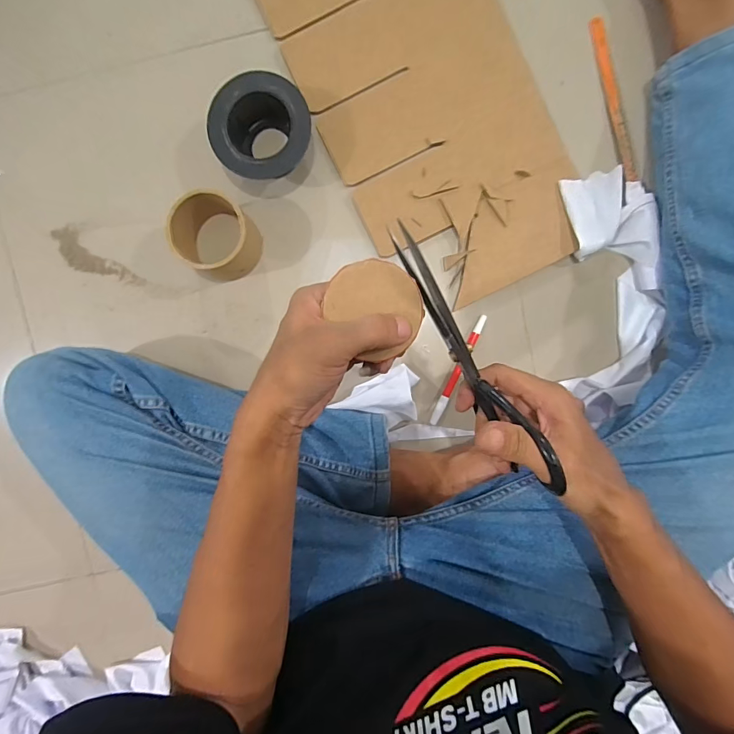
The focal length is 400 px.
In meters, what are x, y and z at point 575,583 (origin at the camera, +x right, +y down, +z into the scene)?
(0.189, 0.197, 0.364)

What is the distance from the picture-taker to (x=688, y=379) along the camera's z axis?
14.90 inches

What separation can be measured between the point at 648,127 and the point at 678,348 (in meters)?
0.258

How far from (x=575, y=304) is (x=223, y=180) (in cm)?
44.8

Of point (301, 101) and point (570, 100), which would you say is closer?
point (301, 101)

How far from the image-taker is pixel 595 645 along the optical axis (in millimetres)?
362

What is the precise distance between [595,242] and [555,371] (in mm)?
154

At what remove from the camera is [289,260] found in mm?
490

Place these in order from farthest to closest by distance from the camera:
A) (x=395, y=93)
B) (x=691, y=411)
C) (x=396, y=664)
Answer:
(x=395, y=93), (x=691, y=411), (x=396, y=664)

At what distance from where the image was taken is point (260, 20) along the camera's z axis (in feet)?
1.552

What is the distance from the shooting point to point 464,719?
0.909 feet

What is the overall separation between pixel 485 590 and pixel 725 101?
52.4cm

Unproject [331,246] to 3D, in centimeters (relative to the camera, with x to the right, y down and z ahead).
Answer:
(-4.3, -14.5, 48.6)

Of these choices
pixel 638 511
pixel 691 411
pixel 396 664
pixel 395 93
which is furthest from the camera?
pixel 395 93

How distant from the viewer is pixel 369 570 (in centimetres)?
36.8

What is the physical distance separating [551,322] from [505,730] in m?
0.390

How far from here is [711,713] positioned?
11.32 inches

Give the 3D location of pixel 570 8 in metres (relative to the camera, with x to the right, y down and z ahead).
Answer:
(0.241, -0.423, 0.474)

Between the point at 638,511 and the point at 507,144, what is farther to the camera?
the point at 507,144

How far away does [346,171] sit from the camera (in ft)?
1.552

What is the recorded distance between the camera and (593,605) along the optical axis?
364 mm

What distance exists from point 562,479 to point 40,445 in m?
0.448

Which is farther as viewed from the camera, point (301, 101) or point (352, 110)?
point (352, 110)
